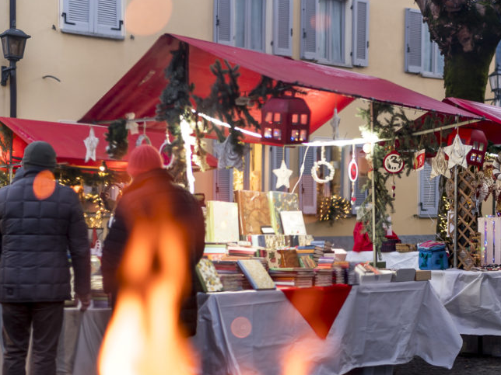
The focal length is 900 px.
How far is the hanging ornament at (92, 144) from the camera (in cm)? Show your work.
Edges: (90, 127), (92, 161)
True size ≈ 36.5 cm
Size in pixels = √((92 - 90)² + (161 - 127)²) = 34 px
Depth = focal length · true size / size in pixels = 900 · 36.5 / 34 = 966.2 cm
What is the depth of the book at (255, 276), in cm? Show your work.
Edges: (237, 260), (275, 287)
True size ≈ 33.3 cm
Size in pixels = √((275 - 237)² + (287 - 260)²) = 47 px
Depth = focal length · true size / size in pixels = 900 · 33.3 / 47 = 637.7 cm
